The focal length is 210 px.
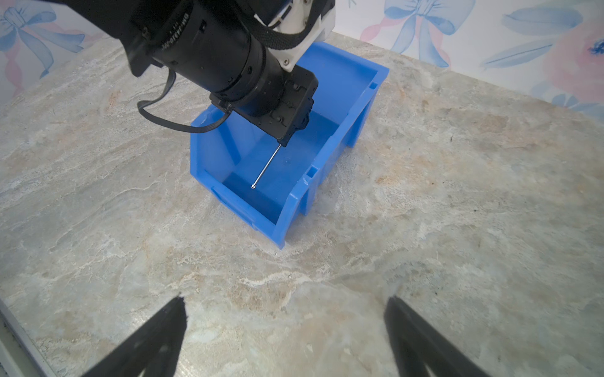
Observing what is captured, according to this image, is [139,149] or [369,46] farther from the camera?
[369,46]

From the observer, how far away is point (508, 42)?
0.35 metres

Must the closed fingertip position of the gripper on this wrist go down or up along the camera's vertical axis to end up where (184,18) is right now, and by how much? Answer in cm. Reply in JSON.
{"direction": "up", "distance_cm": 13.5}

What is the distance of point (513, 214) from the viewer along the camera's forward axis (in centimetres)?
29.6

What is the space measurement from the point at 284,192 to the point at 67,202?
347 millimetres

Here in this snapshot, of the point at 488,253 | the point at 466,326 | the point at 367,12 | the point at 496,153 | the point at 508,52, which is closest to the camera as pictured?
the point at 466,326

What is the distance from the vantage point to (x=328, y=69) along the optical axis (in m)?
0.31

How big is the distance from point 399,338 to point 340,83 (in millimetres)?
306

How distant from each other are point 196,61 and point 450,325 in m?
0.35

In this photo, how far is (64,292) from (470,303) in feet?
1.71

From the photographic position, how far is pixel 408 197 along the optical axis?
0.31 m

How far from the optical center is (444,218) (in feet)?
0.98

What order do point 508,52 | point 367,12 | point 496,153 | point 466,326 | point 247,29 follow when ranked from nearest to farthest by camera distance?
point 247,29, point 466,326, point 496,153, point 508,52, point 367,12

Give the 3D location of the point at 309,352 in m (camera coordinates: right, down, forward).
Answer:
(0.026, 0.179, 0.244)

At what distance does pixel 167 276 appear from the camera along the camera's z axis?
285 mm

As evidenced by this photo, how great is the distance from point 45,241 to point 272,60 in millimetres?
413

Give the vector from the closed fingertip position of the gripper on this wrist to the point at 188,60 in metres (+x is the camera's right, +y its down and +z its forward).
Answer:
(-0.059, -0.123, 0.034)

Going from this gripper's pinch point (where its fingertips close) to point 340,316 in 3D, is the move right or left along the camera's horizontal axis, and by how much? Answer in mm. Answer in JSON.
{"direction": "right", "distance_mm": 65}

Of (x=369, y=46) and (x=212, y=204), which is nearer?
(x=212, y=204)

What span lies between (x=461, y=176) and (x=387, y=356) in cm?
26.1

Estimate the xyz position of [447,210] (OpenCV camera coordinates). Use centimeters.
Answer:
(22.9, 3.2, 30.3)

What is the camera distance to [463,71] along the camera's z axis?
1.352ft

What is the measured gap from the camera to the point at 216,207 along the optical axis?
12.70 inches

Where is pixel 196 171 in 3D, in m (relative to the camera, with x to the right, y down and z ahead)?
(-0.120, -0.019, 0.277)

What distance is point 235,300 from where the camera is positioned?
0.27m

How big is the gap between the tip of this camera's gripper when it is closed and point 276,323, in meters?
0.19

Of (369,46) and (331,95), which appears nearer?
(331,95)
